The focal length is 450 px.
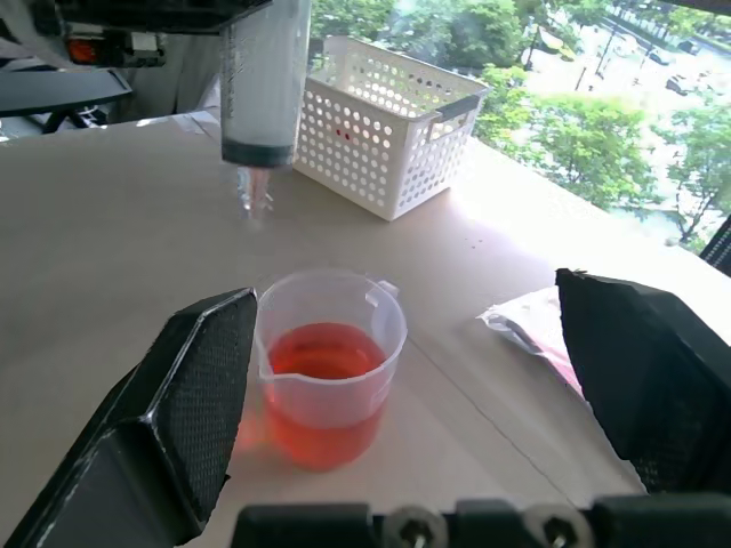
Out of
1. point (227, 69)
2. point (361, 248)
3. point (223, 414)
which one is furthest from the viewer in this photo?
point (361, 248)

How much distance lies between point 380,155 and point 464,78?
0.16 m

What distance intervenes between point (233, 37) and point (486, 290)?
0.35 m

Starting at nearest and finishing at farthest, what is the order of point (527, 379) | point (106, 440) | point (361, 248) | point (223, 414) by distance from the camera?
point (106, 440) < point (223, 414) < point (527, 379) < point (361, 248)

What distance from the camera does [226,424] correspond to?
82 mm

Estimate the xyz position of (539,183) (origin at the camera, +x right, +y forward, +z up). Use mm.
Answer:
(272, 661, 145)

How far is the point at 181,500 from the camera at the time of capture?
0.07m

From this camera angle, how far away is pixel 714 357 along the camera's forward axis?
0.199 feet

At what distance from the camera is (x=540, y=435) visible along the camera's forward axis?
350 millimetres

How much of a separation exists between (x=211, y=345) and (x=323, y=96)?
46.6 cm

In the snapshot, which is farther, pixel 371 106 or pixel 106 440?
pixel 371 106

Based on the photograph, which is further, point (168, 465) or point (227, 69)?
point (227, 69)

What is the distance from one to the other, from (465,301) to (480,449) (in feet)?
0.53

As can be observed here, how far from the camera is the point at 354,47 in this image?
1.999 ft

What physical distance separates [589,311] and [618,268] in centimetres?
50.7

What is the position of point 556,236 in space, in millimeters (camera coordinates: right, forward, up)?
(253, 563, 55)

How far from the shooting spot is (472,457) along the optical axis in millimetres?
332

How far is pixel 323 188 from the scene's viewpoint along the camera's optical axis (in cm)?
59.0

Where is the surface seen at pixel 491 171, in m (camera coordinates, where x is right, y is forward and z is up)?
(0.205, 0.677, 0.165)

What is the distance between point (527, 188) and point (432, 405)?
0.41 m

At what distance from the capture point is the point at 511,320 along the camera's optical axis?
430 millimetres

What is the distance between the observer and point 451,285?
47.5 cm

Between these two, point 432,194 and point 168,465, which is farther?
point 432,194
